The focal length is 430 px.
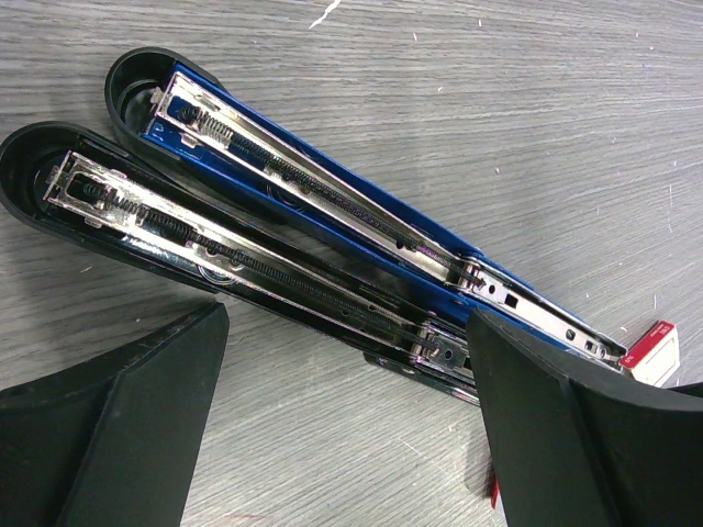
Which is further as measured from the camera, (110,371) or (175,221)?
(175,221)

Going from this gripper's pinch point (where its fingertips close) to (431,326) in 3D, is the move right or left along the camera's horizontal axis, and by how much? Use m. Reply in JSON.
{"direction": "right", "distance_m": 0.034}

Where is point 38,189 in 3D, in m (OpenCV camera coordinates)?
(-0.075, -0.018, 0.103)

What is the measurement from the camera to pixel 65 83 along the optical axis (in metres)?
0.122

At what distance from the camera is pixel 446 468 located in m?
0.226

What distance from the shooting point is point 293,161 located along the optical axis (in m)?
0.136

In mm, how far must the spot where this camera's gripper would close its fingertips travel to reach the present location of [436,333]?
46

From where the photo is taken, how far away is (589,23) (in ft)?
0.825

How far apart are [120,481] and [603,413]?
0.087 meters

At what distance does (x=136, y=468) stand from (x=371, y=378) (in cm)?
11.8

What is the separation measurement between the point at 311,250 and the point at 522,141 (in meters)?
0.138

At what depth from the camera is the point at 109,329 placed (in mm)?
134

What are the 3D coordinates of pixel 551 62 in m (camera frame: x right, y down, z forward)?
(0.111, -0.113, 0.237)

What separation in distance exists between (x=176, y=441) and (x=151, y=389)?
0.071ft

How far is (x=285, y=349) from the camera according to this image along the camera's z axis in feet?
0.551

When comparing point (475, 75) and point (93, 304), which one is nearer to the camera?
point (93, 304)

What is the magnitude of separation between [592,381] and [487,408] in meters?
0.049

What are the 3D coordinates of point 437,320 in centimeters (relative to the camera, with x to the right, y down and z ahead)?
(3.5, 2.2, 17.5)

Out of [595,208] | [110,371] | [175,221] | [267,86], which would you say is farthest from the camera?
[595,208]

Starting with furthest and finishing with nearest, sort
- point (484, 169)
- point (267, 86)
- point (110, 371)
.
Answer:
point (484, 169) > point (267, 86) > point (110, 371)

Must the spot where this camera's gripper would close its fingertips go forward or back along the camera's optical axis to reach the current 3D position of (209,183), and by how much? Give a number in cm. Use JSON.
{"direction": "back", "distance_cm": 1.9}

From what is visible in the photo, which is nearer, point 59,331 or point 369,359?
point 59,331

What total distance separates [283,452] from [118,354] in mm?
98

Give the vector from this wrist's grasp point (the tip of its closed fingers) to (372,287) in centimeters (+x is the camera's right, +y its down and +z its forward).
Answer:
(1.0, -0.9, 0.8)

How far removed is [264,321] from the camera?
0.162m

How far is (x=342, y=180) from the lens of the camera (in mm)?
146

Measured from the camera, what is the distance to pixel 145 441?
0.299ft
